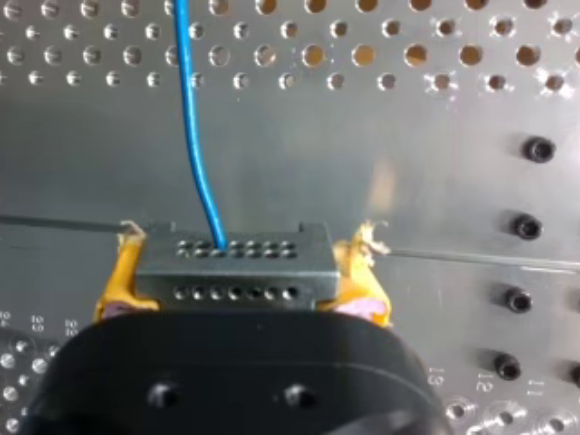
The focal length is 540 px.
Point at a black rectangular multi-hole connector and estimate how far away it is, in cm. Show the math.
Pixel: (274, 269)
Edges: (138, 267), (336, 267)
Size in the image = 336 - 138 = 198 px
True size ≈ 4.1 cm
Distance = focal length · true size / size in the image = 540 · 4.1 / 198 = 11.2 cm
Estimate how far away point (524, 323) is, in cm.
22.5
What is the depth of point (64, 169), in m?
0.265
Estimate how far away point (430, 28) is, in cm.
21.0
